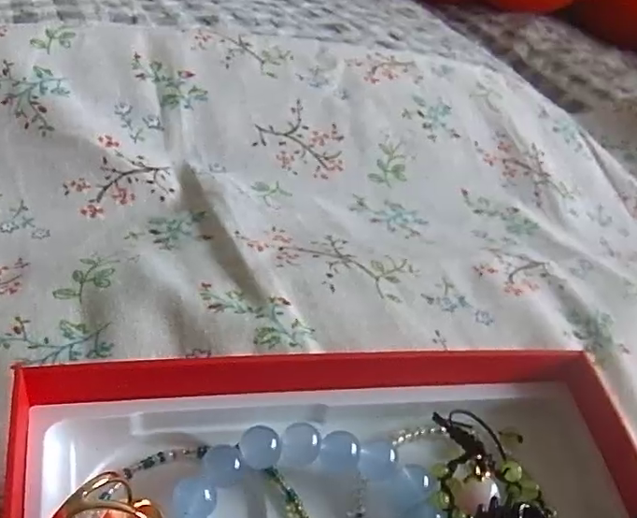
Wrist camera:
viewer distance to the point at (235, 381):
191 millimeters
viewer distance to the point at (549, 189):
455 millimeters
viewer distance to the point at (168, 368):
182 millimeters
viewer distance to the point at (208, 321):
265 millimeters
viewer distance to the point at (222, 88):
411 millimeters
viewer distance to the point at (587, 17):
787 millimeters
